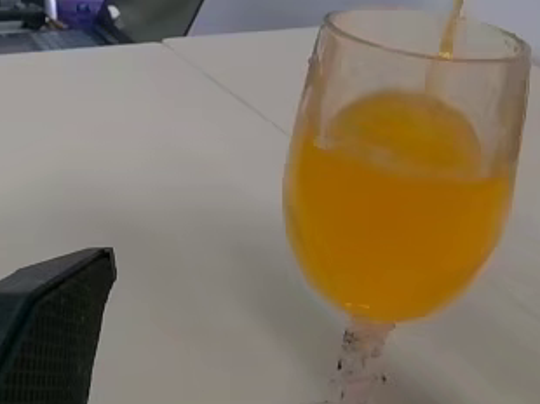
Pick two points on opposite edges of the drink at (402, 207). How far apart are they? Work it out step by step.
True size: about 6.2 cm
Endpoints: (286, 193), (504, 220)
Apparent size = sqrt((504 - 286)^2 + (220 - 193)^2) = 220 px
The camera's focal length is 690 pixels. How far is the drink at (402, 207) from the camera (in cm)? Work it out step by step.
Distance = focal length * true size / apparent size = 690 * 6.2 / 220 = 19.4 cm
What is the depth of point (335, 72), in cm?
18.2
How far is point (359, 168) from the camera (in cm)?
18.0
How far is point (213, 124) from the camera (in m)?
0.561
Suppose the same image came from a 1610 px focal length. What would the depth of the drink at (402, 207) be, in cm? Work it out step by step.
Distance = focal length * true size / apparent size = 1610 * 6.2 / 220 = 45.4 cm
